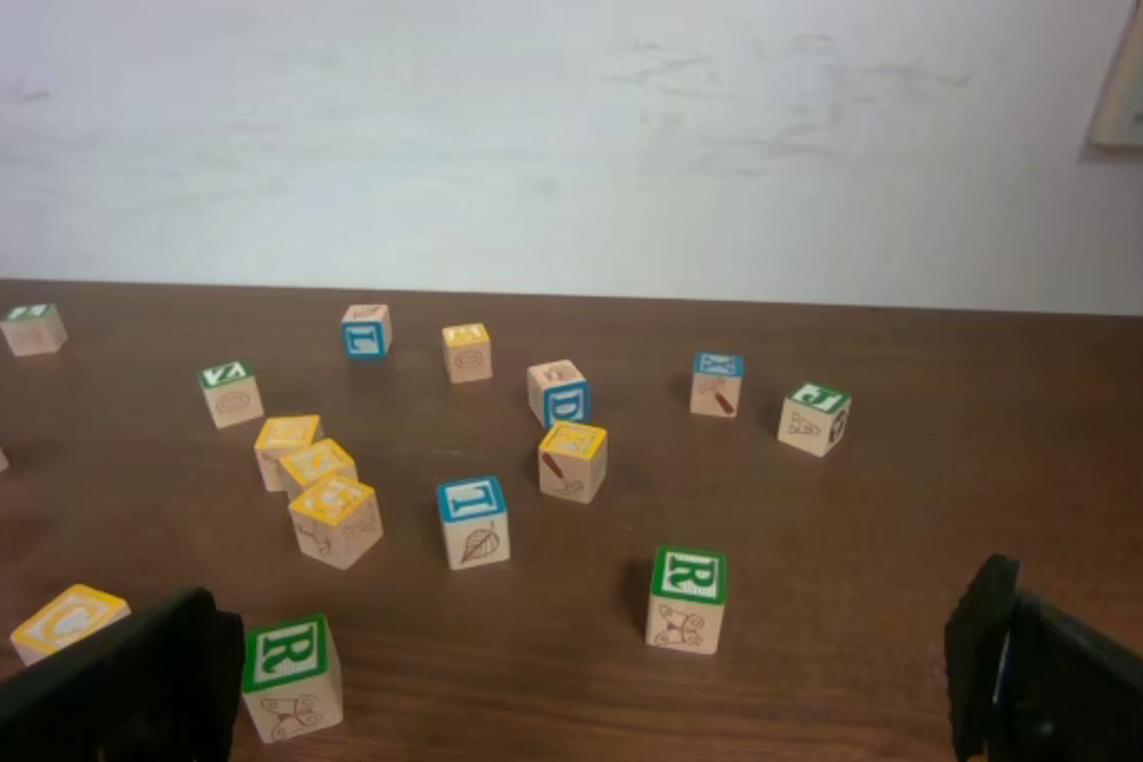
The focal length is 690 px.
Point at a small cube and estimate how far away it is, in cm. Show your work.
Location: (815, 405)
Opposite edges: (804, 449), (823, 388)
Size in the image = sqrt((823 - 804)^2 + (449 - 388)^2) = 64 px
Actual size ≈ 3.9 cm
Depth = focal length * actual size / size in the image = 690 * 3.9 / 64 = 42.0 cm
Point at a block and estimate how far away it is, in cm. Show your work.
Location: (684, 621)
Opposite edges: (681, 651), (693, 548)
Size in the image = sqrt((693 - 681)^2 + (651 - 548)^2) = 104 px
Actual size ≈ 4.3 cm
Depth = focal length * actual size / size in the image = 690 * 4.3 / 104 = 28.5 cm
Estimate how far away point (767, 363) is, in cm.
51.6
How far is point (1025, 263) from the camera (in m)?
0.575
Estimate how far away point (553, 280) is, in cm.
62.5
